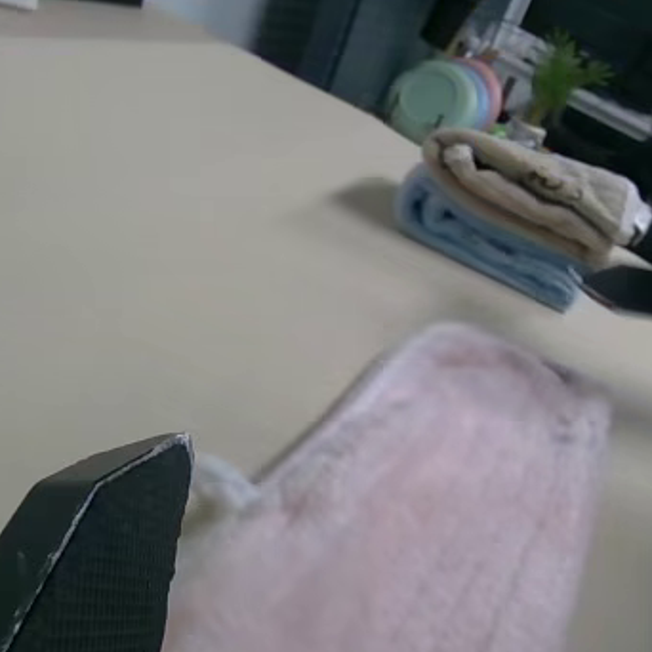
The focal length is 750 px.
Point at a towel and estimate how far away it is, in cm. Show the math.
Location: (441, 224)
Edge pixels: (398, 190), (574, 297)
Size in the image = √((574 − 398)² + (297 − 190)²) = 206 px
Physical size ≈ 15.2 cm
Distance from the camera = focal length × physical size ÷ size in the image = 750 × 15.2 ÷ 206 = 55.3 cm
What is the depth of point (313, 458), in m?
0.274
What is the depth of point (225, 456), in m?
0.266
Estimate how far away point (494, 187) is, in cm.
52.9
